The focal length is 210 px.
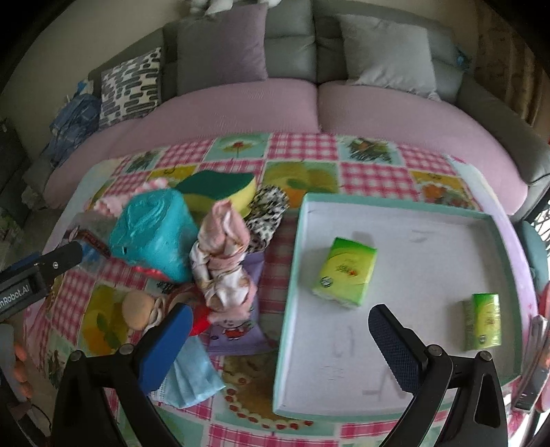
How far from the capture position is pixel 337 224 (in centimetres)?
24.5

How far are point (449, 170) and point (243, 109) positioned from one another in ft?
1.672

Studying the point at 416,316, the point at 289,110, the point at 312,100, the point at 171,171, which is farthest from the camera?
the point at 312,100

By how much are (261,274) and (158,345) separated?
159 mm

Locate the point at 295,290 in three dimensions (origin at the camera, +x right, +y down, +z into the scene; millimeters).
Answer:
(16, 48, 207)

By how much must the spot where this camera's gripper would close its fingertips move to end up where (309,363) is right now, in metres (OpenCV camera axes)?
(0.026, 0.072, 0.038)

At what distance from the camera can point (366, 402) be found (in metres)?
0.138

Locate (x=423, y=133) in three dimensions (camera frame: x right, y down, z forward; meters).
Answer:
(0.353, -0.267, 0.376)

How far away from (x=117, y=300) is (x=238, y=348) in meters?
0.188

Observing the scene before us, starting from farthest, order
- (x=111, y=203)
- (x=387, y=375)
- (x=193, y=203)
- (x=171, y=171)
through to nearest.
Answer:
(x=171, y=171)
(x=111, y=203)
(x=193, y=203)
(x=387, y=375)

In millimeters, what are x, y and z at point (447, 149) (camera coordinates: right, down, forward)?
(411, -228, 354)

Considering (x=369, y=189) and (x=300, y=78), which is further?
(x=300, y=78)

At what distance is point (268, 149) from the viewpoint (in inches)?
13.68

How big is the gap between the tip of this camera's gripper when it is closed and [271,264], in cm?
10.1

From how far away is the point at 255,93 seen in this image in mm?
548

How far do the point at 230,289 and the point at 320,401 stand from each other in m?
0.130

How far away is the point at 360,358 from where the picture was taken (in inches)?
6.38

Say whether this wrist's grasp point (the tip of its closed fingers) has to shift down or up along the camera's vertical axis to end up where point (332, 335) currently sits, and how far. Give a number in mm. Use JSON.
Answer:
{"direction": "down", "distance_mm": 49}

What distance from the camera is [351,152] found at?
32.6cm

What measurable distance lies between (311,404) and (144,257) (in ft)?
0.643

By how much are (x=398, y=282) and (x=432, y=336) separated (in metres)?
0.071

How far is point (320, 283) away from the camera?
0.186m

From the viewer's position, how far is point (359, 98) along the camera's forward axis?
493mm

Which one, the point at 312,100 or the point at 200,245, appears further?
the point at 312,100

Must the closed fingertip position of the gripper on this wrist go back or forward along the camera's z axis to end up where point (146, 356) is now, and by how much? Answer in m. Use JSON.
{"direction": "back", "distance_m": 0.071}

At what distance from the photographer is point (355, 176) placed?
0.961ft

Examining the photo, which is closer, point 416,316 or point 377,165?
point 416,316
